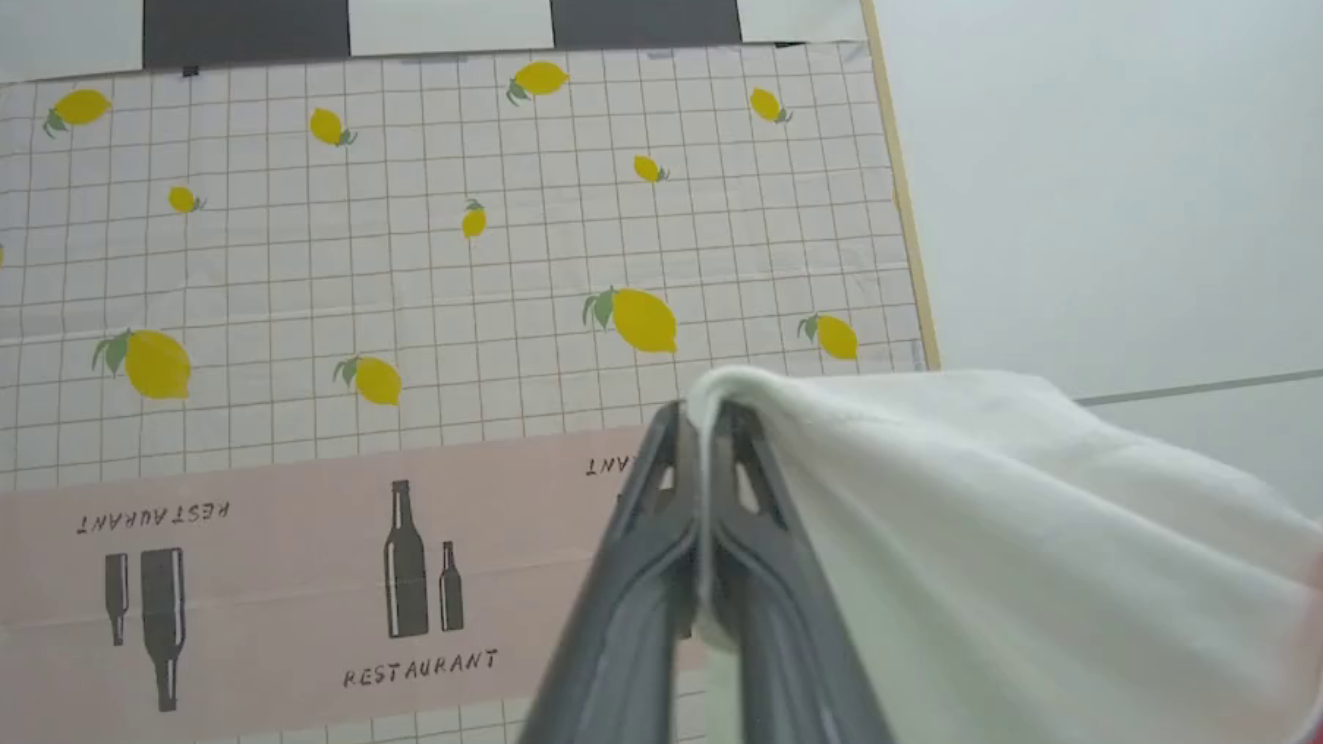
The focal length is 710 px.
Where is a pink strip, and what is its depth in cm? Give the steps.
Location: (255, 605)
Endpoints: (266, 466), (294, 731)
Apparent size = sqrt((294 - 266)^2 + (731 - 466)^2) = 266 px
Actual size: about 31.1 cm
Depth = focal length * actual size / apparent size = 710 * 31.1 / 266 = 83.0 cm
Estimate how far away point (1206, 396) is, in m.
1.20
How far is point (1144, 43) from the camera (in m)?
1.31
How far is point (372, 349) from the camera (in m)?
0.91
